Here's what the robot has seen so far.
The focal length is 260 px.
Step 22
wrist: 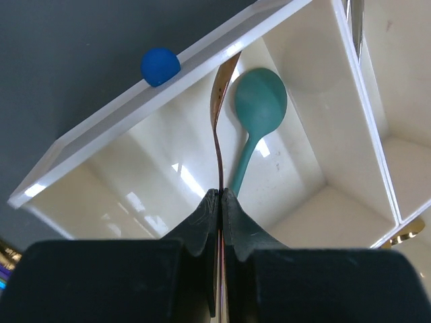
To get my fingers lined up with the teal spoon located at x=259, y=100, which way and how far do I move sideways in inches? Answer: 1 inch right
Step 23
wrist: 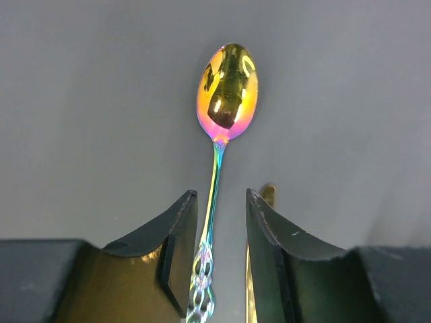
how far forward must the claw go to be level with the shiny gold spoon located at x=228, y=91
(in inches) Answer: 3 inches
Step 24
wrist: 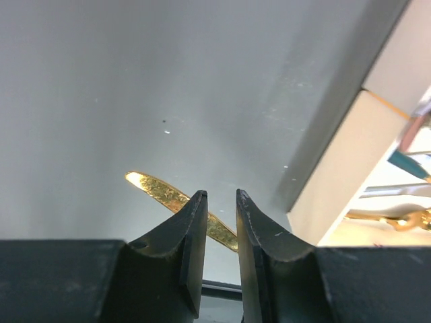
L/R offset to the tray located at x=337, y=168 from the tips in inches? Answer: 4 inches right
